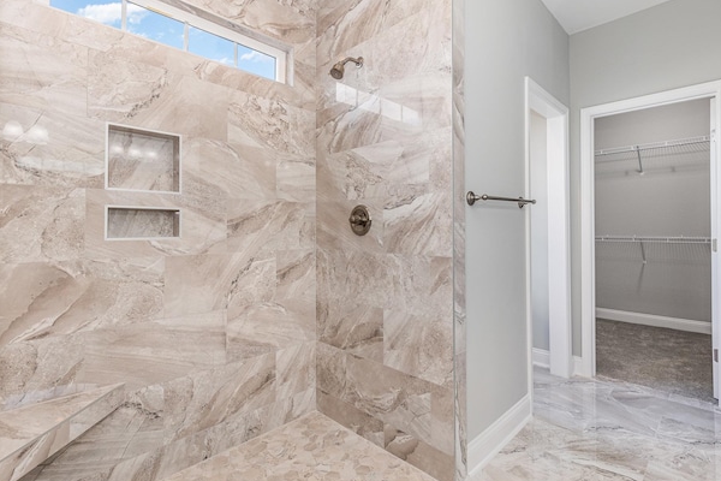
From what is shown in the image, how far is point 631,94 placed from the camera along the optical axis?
105 inches

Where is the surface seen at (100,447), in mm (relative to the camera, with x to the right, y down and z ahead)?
(-1090, 868, 1569)

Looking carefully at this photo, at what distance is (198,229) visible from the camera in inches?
72.8

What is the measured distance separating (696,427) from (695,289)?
8.83ft

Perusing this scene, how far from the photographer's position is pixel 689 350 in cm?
358

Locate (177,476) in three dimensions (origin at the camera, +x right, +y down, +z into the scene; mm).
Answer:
(-862, 1112, 1761)

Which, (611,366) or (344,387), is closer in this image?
(344,387)

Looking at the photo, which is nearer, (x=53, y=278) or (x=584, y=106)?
(x=53, y=278)

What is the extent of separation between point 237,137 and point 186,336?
1.05 meters

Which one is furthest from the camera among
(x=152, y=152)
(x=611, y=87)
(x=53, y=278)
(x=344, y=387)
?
(x=611, y=87)

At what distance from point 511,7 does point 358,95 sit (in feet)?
3.45

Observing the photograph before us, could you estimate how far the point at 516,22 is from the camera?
2.20 metres

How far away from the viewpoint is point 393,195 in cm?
193

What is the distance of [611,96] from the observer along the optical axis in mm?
2742

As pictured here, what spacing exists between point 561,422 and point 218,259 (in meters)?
2.22

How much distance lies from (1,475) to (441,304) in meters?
1.59

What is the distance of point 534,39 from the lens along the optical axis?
240cm

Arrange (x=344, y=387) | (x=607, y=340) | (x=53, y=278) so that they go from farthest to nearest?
(x=607, y=340), (x=344, y=387), (x=53, y=278)

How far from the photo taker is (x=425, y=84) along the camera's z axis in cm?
179

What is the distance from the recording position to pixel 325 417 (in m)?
2.31

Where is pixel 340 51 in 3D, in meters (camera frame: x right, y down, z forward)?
(-0.12, -1.15, 2.21)

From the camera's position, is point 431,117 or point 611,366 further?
point 611,366

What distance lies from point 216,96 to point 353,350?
1.57 metres
